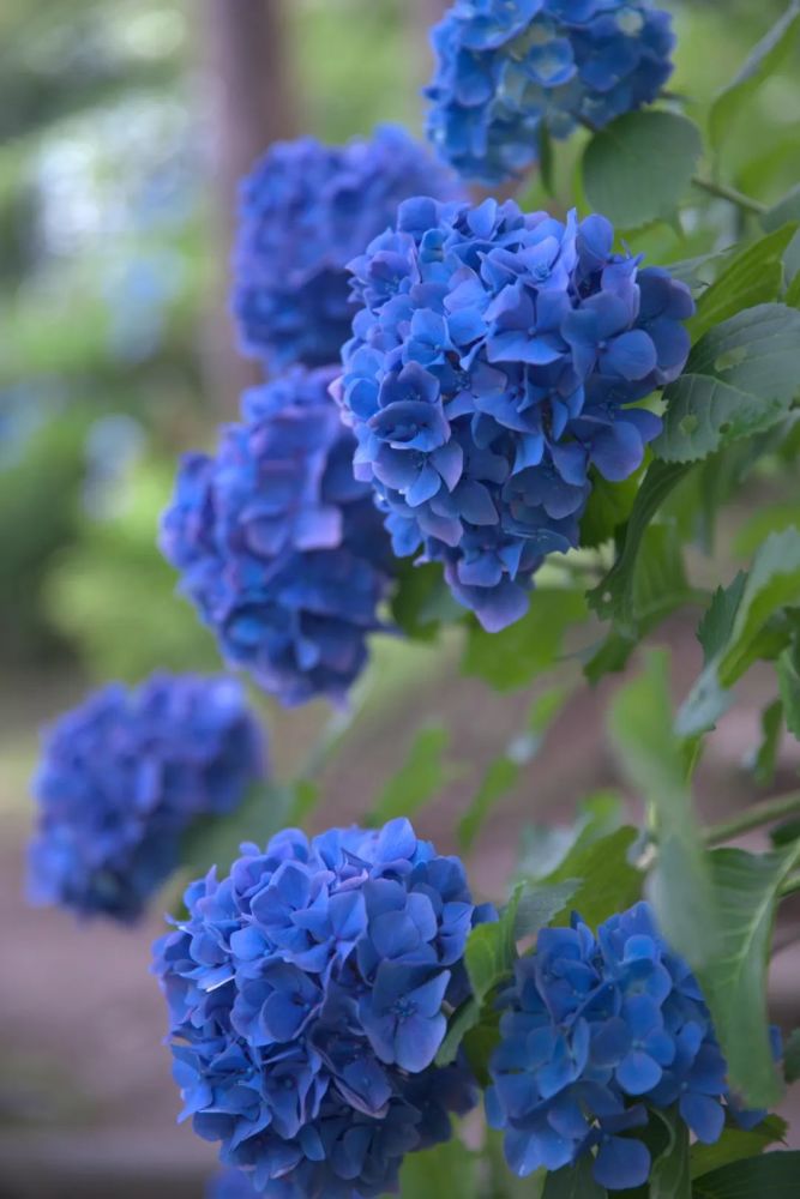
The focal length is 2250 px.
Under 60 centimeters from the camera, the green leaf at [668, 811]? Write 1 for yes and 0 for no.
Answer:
0
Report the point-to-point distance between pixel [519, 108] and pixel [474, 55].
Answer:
roughly 3.5 centimeters
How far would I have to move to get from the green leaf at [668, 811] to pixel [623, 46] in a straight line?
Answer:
I get 44.7 centimeters.
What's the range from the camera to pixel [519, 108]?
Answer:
Its depth is about 110.2 centimeters.
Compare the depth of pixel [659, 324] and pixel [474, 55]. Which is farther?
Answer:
Pixel [474, 55] sits farther back.
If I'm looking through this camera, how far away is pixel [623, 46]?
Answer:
It's roughly 107.6 centimeters from the lens.
